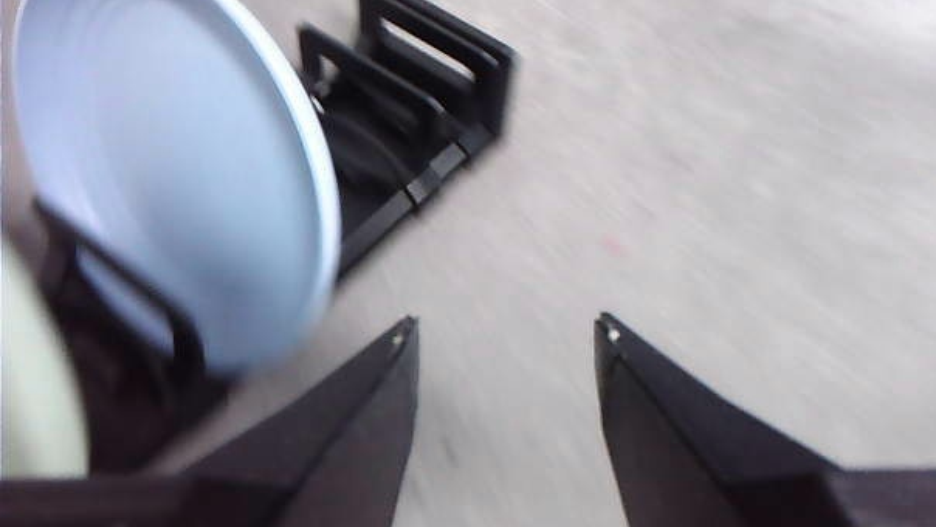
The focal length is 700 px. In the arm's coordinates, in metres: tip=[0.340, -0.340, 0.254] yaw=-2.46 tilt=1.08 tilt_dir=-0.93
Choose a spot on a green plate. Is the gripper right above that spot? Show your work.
Green plate: pixel (34, 380)
Where the gripper would land: below the picture
Offset right in the picture ~ -0.134 m
Offset up in the picture ~ 0.030 m
Picture right, in the arm's axes = (cos(yaw), sin(yaw)) = (cos(-2.46), sin(-2.46)) = (-0.777, -0.630)
Picture up, in the arm's axes = (-sin(yaw), cos(yaw)) = (0.630, -0.777)
Move = offset right * picture right + offset up * picture up = -0.134 * (-0.777, -0.630) + 0.030 * (0.630, -0.777) = (0.123, 0.061) m
Goal = tip + move = (0.340, -0.340) + (0.123, 0.061) = (0.463, -0.279) m
Distance to move = sqrt(0.123**2 + 0.061**2) = 0.137 m
Lined up (within 0.02 m)? 0.137 >= 0.02, so no
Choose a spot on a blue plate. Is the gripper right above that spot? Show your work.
Blue plate: pixel (169, 149)
Where the gripper would land: below the picture
Offset right in the picture ~ -0.147 m
Offset up in the picture ~ 0.165 m
Picture right, in the arm's axes = (cos(yaw), sin(yaw)) = (cos(-2.46), sin(-2.46)) = (-0.777, -0.630)
Picture up, in the arm's axes = (-sin(yaw), cos(yaw)) = (0.630, -0.777)
Move = offset right * picture right + offset up * picture up = -0.147 * (-0.777, -0.630) + 0.165 * (0.630, -0.777) = (0.218, -0.036) m
Goal = tip + move = (0.340, -0.340) + (0.218, -0.036) = (0.558, -0.376) m
Distance to move = sqrt(0.218**2 + (-0.036)**2) = 0.221 m
Lined up (within 0.02 m)? 0.221 >= 0.02, so no
